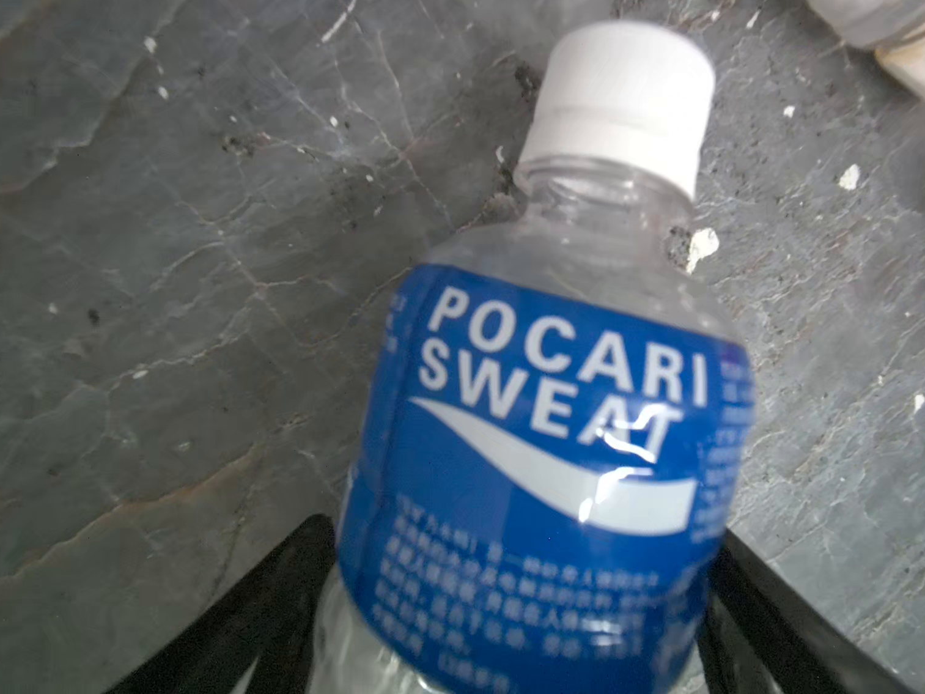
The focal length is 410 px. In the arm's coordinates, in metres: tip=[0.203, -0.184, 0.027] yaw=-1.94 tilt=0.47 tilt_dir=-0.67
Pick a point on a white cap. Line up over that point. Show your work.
White cap: at (623, 106)
Spot straight below the gripper: (496, 507)
Gap right in the picture ~ 0.015 m
Gap up in the picture ~ 0.083 m
Picture right, in the arm's axes = (cos(yaw), sin(yaw)) = (cos(-1.94), sin(-1.94)) = (-0.361, -0.933)
Picture up, in the arm's axes = (-sin(yaw), cos(yaw)) = (0.933, -0.361)
Move = gap right * picture right + gap up * picture up = 0.015 * (-0.361, -0.933) + 0.083 * (0.933, -0.361) = (0.072, -0.044) m
Goal = tip + move = (0.203, -0.184) + (0.072, -0.044) = (0.275, -0.228) m
Distance to move = sqrt(0.072**2 + (-0.044)**2) = 0.084 m
Lined up already (within 0.02 m)? 0.084 >= 0.02, so no
